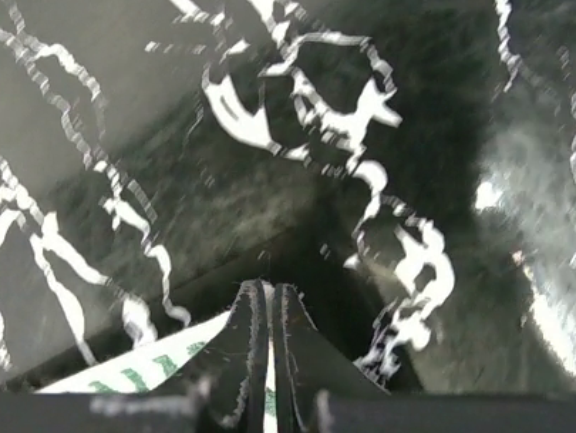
**Give the 3D distance separating the point at [93, 255] and the point at [60, 180]. (in meters) No need to be exact.**
0.03 m

**Check which of the point at [441, 210] and the point at [60, 180] is farther from the camera.**
the point at [60, 180]

**please estimate depth for the point at [104, 325]
(in meters) No need to be exact.**
0.21 m

**the depth at the point at [105, 289]? (in meters) No need to be exact.**
0.21 m

